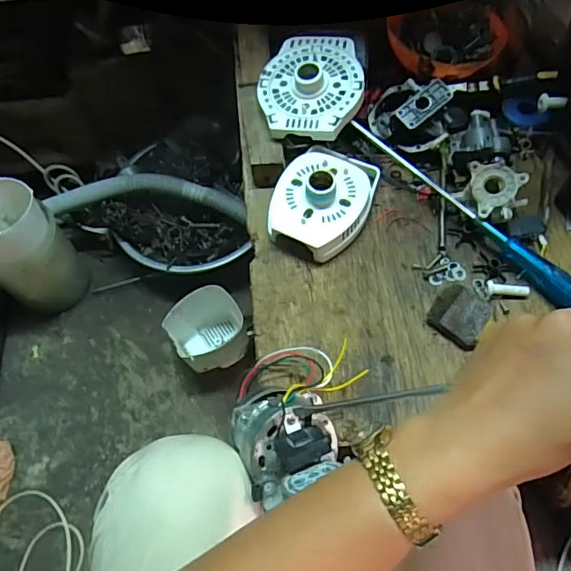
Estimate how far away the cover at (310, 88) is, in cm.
56.1
